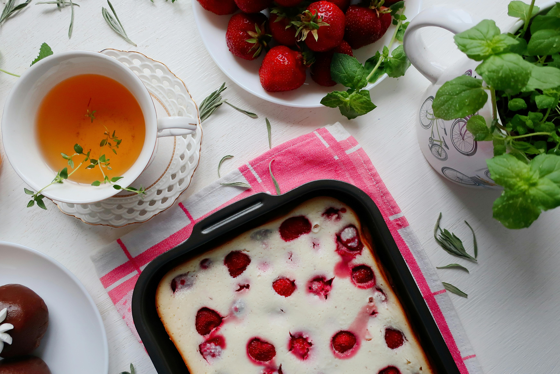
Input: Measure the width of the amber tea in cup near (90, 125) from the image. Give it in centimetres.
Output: About 7.9 centimetres across.
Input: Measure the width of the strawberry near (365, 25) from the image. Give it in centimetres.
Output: About 3.2 centimetres across.
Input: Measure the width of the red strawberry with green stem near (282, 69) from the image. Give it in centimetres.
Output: About 3.5 centimetres across.
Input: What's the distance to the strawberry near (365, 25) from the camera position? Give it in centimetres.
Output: 38.9 centimetres.
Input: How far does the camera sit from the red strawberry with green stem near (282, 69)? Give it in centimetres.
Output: The camera is 38.7 centimetres from the red strawberry with green stem near (282, 69).
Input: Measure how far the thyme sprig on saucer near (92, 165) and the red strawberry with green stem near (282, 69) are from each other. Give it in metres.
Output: The distance is about 0.154 metres.
